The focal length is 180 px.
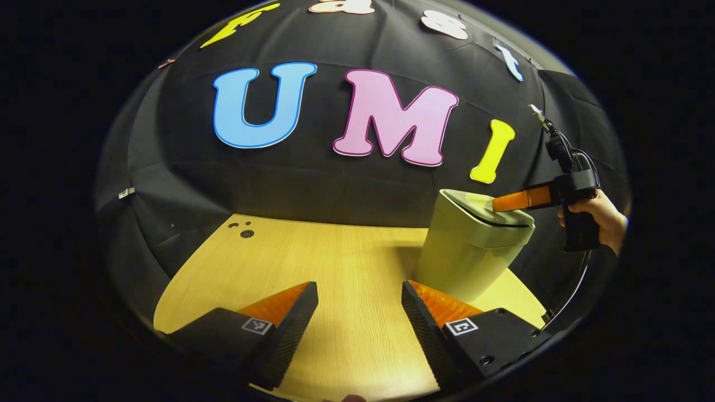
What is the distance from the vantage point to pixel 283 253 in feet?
1.582

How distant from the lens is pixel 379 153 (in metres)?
0.504

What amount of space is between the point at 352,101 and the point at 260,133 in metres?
0.274

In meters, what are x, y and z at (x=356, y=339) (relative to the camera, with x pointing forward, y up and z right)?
(0.262, -0.301, -0.004)

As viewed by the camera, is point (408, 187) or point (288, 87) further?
point (408, 187)

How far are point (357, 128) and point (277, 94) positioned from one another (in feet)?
0.834

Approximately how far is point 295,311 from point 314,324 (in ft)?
0.935

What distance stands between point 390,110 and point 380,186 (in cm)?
27.4

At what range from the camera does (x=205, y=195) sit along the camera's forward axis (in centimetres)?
50.6

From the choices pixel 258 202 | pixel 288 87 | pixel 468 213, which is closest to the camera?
pixel 468 213

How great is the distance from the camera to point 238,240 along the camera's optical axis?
485mm

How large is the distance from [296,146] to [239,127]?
196 mm

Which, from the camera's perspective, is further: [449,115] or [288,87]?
[449,115]

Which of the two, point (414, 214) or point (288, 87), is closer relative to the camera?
point (288, 87)

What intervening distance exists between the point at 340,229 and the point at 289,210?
204 mm

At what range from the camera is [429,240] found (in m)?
0.409

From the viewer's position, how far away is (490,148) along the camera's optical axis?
49.8 cm

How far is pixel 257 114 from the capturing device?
0.372m

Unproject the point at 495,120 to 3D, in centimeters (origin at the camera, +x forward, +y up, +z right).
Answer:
(43.8, 35.6, 50.5)

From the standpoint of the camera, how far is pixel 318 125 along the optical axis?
0.434 meters

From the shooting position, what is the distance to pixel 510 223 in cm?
23.0

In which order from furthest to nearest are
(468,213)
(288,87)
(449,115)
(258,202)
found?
(258,202) > (449,115) > (288,87) > (468,213)

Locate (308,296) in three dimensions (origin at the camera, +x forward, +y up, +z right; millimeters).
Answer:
(115, -77, -38)
